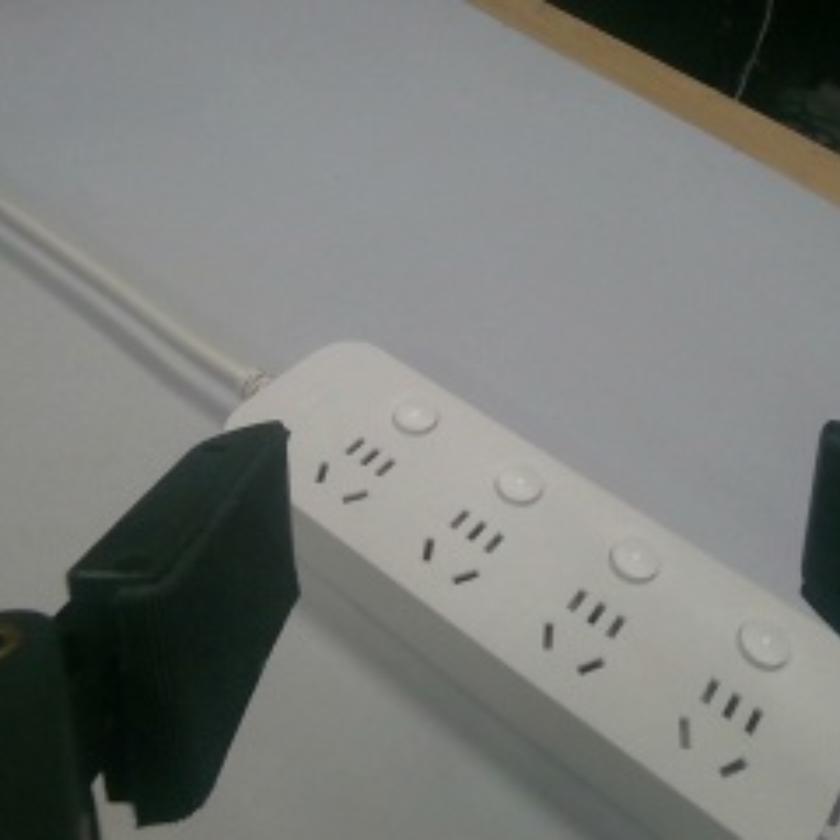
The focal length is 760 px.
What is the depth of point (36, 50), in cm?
44.0
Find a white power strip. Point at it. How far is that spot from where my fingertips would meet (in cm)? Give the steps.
Where the fingertips would meet: at (523, 478), depth ≈ 11.2 cm
White power strip: at (684, 691), depth ≈ 19.7 cm
Ahead = object depth − fingertip depth = 19.7 − 11.2 = 8.5 cm
Right of the fingertips ≈ 4.9 cm
Down from the fingertips ≈ 6.2 cm
Distance = √(ahead² + right² + down²) = √(8.5² + 4.9² + 6.2²) = 11.6 cm
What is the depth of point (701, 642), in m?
0.206
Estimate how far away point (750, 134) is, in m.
0.463
